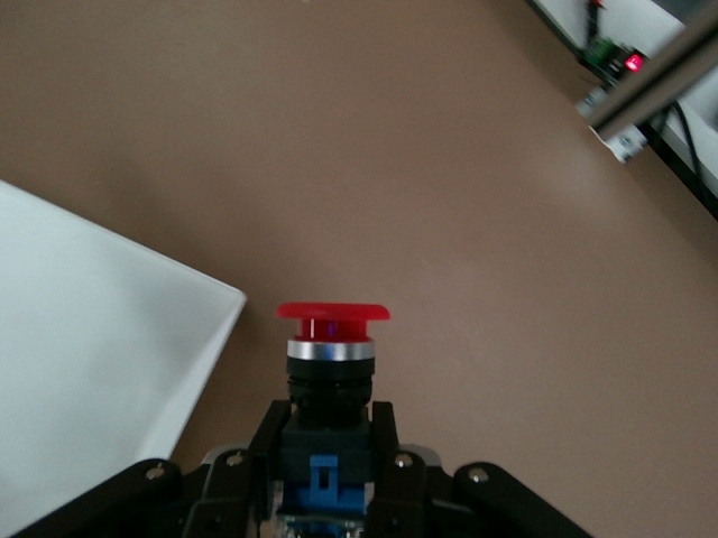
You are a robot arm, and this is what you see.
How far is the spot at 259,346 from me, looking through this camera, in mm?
443 millimeters.
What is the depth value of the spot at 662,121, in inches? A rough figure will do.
18 inches.
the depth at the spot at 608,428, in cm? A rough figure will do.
43 centimeters.
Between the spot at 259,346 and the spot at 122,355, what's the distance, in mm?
152 millimeters.
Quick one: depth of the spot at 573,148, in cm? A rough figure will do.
46 centimeters.
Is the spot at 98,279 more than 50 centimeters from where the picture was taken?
No.
